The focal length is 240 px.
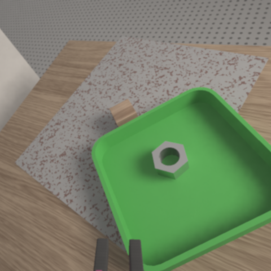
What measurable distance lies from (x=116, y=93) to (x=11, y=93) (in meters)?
0.480

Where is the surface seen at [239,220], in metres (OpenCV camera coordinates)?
(0.105, 0.087, 0.254)

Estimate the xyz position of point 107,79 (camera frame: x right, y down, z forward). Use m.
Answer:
(-0.052, -0.102, 0.428)

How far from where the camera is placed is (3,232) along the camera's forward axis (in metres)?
0.317

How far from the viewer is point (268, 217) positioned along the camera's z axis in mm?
227

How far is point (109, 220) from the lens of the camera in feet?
0.946

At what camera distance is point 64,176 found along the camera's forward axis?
34.0cm

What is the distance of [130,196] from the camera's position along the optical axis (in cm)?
29.6

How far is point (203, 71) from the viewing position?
1.239 feet

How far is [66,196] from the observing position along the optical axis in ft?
1.054

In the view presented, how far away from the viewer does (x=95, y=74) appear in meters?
0.445

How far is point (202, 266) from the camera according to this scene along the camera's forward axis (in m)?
0.244

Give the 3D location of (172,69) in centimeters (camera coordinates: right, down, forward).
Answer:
(5.8, -10.9, 39.8)

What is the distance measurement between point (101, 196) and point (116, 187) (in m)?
0.024
